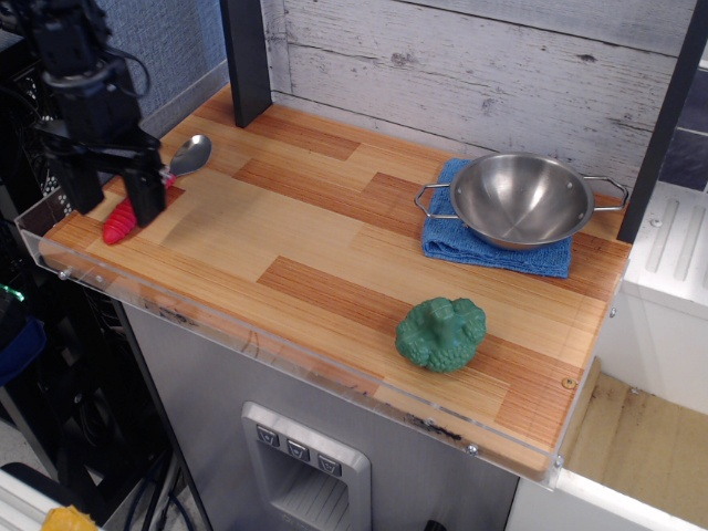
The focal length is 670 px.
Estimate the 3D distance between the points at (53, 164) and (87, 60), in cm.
9.4
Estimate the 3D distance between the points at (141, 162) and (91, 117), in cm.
4.1
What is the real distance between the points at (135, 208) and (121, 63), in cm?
9.8
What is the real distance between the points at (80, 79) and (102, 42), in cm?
2.7
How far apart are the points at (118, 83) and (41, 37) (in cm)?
5.7
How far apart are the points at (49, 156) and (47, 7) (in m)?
0.101
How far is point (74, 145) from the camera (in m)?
0.491
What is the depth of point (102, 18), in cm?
43.6
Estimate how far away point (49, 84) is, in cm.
42.7
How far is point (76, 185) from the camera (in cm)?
49.6
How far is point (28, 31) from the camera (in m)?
0.413
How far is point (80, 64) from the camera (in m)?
0.425
